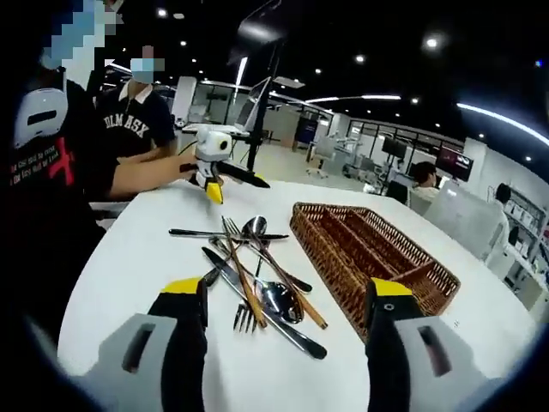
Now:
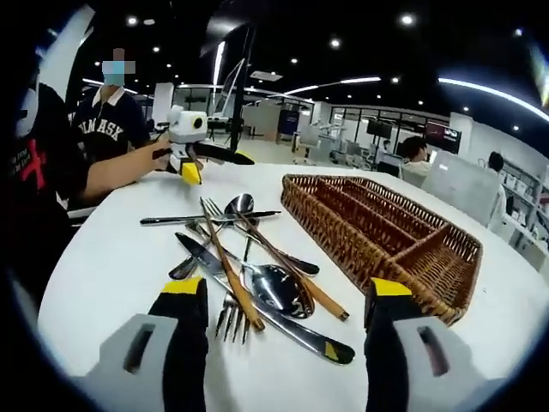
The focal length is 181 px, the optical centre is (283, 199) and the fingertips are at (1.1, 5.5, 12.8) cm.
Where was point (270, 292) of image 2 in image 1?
[273, 301]
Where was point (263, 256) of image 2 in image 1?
[271, 273]
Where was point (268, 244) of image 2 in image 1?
[275, 263]
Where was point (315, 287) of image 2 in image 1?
[306, 301]
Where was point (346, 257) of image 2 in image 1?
[335, 282]
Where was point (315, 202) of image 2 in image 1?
[317, 233]
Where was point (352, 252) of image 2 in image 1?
[339, 279]
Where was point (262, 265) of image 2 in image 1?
[269, 281]
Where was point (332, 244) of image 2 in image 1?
[325, 269]
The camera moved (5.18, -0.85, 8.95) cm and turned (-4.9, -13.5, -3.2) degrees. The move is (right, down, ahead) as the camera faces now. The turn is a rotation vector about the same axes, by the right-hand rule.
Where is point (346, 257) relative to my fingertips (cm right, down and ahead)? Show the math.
Match in image 1: (335, 282)
Lens distortion: too large to triangulate
Estimated depth ~ 18.8 cm
Right of the camera ~ 7.1 cm
Down from the camera ~ 6.6 cm
Offset = (right, down, depth) - fingertips = (7.1, 6.6, 18.8) - (1.1, 5.5, 12.8) = (6.0, 1.1, 6.0) cm
Between the fingers? no
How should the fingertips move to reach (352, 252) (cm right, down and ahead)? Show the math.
Match in image 1: (339, 279)
Lens distortion: too large to triangulate
Estimated depth ~ 18.0 cm
Right of the camera ~ 7.4 cm
Down from the camera ~ 5.8 cm
Offset = (right, down, depth) - fingertips = (7.4, 5.8, 18.0) - (1.1, 5.5, 12.8) = (6.3, 0.3, 5.2) cm
Between the fingers? no
